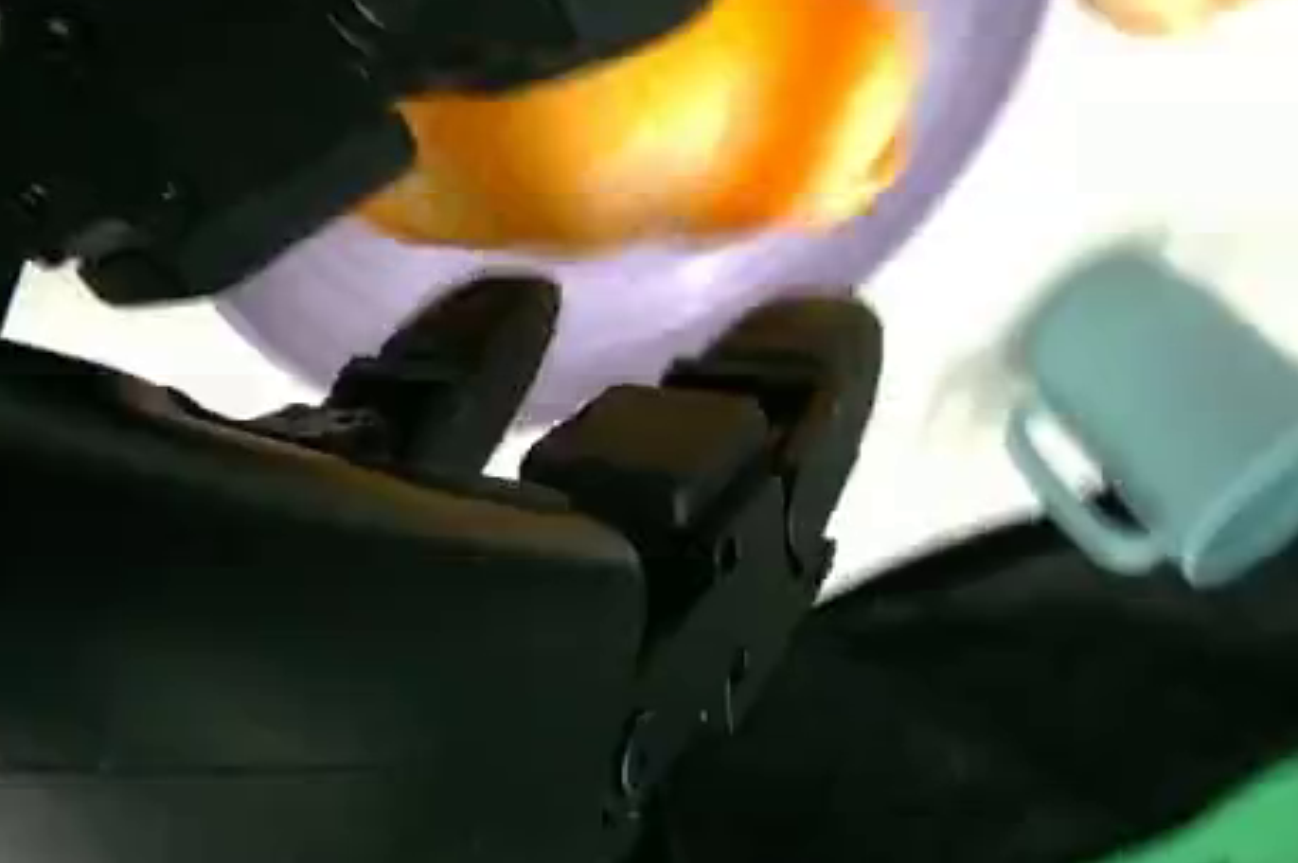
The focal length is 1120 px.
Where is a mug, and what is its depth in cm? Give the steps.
Pixel: (1225, 447)
Edges: (1081, 547), (1248, 324)
Span in the image = √((1248 − 1081)² + (547 − 324)²) = 279 px
True span ≈ 9.1 cm
Distance = focal length × true span ÷ span in the image = 1120 × 9.1 ÷ 279 = 36.5 cm
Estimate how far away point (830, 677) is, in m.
0.746
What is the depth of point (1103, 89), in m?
0.326
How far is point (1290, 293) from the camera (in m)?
0.482
